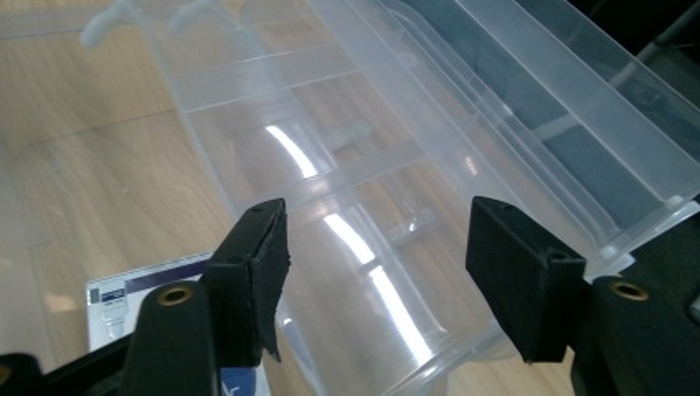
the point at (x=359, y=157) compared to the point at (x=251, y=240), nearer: the point at (x=251, y=240)
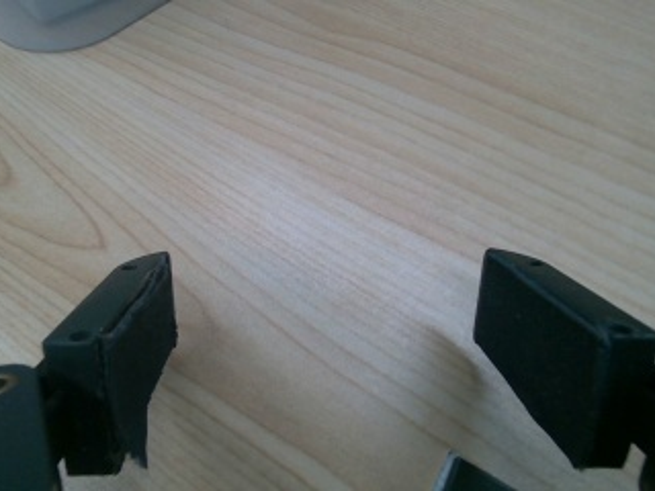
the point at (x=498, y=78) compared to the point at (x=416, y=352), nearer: the point at (x=416, y=352)
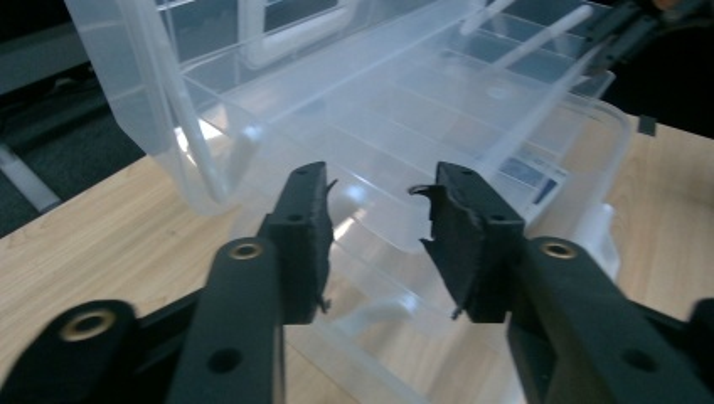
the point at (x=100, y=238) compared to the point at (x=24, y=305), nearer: the point at (x=24, y=305)
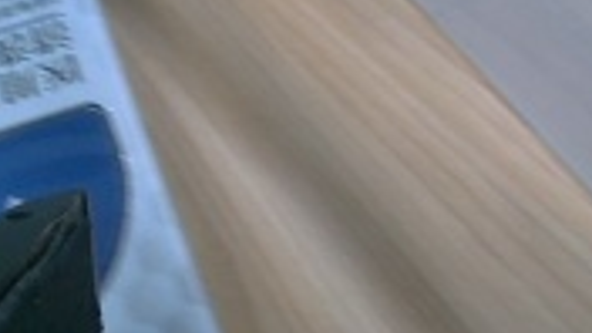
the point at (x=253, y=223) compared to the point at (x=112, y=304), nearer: the point at (x=112, y=304)
